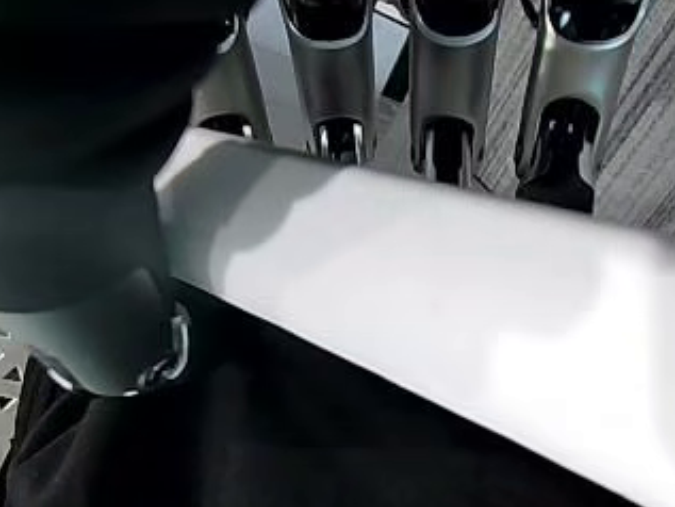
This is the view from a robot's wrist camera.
Query: Depth estimate for point (x=43, y=295), please. (Unit: cm)
Result: Its depth is about 7.6cm.
Query: Guess how far point (x=582, y=60) is from the lens. (Unit: cm)
Result: It's roughly 12.1cm from the lens.
Query: What's the distance from my viewpoint to point (x=595, y=418) in cm?
Result: 6.5cm.
Query: What's the extra depth of point (x=620, y=194) beyond point (x=567, y=43) in cm?
Result: It's 71.9cm deeper.
Query: Tell me the distance from the viewpoint to point (x=601, y=326). (Unit: cm)
Result: That's 6.6cm.
Query: Is point (x=552, y=248) less than 3cm away from where the picture was taken?
Result: no
Query: How much distance lies between point (x=567, y=43) and point (x=620, y=194), point to point in cm?
Result: The distance is about 78.7cm.
